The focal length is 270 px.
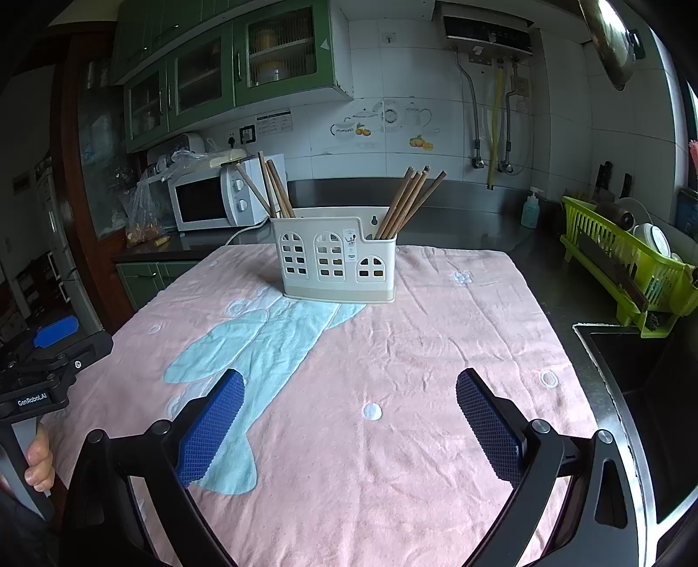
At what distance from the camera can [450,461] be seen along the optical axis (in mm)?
205

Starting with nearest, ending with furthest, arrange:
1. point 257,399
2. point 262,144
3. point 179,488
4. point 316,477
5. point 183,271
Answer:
point 179,488 → point 316,477 → point 257,399 → point 183,271 → point 262,144

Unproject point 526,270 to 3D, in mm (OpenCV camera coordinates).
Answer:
(439, -66, 553)

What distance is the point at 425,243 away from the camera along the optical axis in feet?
2.285

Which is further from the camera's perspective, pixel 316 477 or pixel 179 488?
pixel 316 477

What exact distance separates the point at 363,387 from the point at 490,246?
1.960ft

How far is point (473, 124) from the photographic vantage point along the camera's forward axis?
0.858m

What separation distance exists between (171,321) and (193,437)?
453mm

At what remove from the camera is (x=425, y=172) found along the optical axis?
28.1cm

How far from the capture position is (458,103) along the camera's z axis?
82.3cm

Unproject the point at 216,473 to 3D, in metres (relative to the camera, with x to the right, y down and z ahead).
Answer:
(-0.131, 0.175, 0.201)

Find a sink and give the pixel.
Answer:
[646, 371]

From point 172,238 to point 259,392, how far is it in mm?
1018

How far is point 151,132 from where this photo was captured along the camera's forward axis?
799 millimetres

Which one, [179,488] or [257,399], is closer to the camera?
[179,488]

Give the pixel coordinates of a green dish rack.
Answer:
[628, 266]

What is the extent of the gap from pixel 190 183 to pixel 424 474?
114.8cm

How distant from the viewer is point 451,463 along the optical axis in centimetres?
20.3

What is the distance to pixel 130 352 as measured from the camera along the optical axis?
1.132ft

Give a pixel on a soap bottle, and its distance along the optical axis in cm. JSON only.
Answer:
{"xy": [530, 210], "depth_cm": 81.9}
